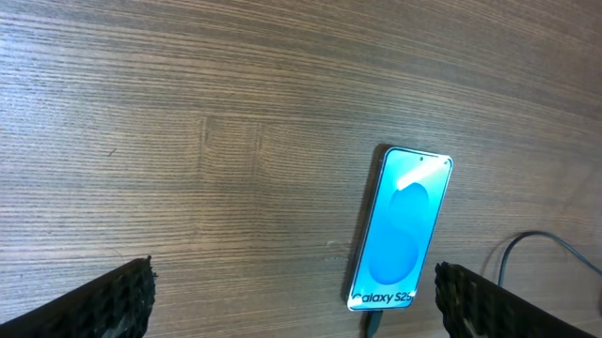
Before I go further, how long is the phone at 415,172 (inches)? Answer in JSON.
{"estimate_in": 5.7}
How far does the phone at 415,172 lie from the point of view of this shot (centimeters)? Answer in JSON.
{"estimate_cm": 25.1}
